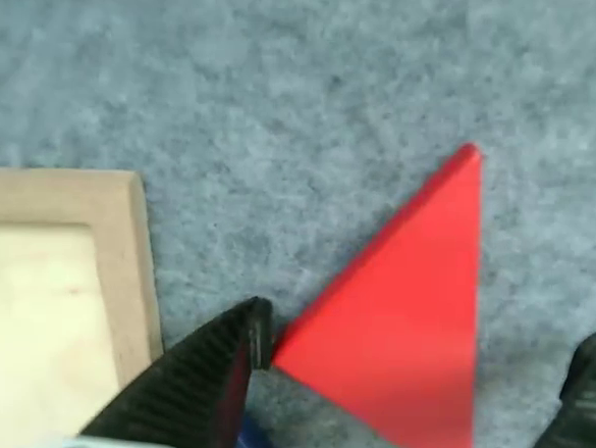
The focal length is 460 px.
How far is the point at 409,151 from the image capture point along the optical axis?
0.329 ft

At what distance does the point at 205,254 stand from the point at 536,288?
0.081m

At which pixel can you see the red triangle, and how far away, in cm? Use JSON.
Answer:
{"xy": [401, 311], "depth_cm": 10.7}

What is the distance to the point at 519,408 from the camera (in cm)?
12.7

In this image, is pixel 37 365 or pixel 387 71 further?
pixel 37 365

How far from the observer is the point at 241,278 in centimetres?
11.4

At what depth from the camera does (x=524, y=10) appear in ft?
0.291

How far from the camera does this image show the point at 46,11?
0.093 metres

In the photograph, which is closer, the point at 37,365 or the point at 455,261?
the point at 455,261

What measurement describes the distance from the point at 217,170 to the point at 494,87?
0.062 meters

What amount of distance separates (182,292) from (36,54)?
0.202 feet

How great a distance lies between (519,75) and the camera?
9.3 centimetres

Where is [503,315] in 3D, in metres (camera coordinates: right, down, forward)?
(0.052, 0.023, 0.116)

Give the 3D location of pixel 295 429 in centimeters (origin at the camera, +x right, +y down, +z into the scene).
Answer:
(-0.1, 5.9, 13.3)

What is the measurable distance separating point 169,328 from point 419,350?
0.064 metres

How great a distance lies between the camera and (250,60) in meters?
0.095

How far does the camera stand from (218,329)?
0.338ft
